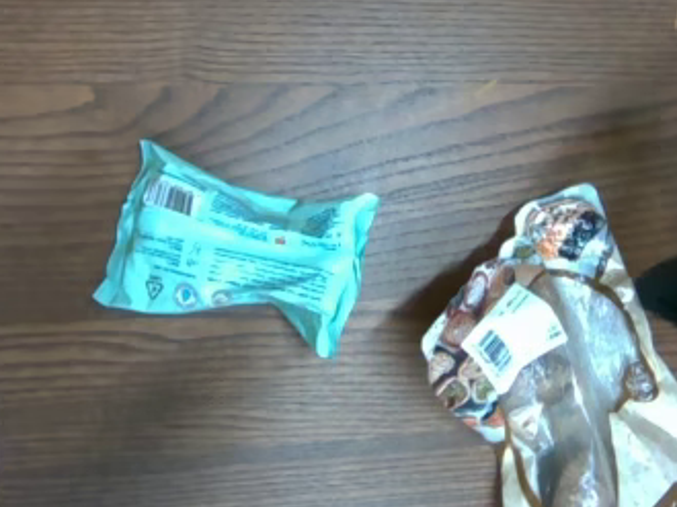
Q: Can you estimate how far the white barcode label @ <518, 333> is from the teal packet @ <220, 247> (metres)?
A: Around 0.161 m.
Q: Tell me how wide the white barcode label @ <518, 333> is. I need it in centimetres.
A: Roughly 4.8 cm.
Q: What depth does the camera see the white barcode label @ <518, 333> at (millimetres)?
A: About 350 mm from the camera.
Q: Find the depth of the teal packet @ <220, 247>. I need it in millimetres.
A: It's 321 mm away.
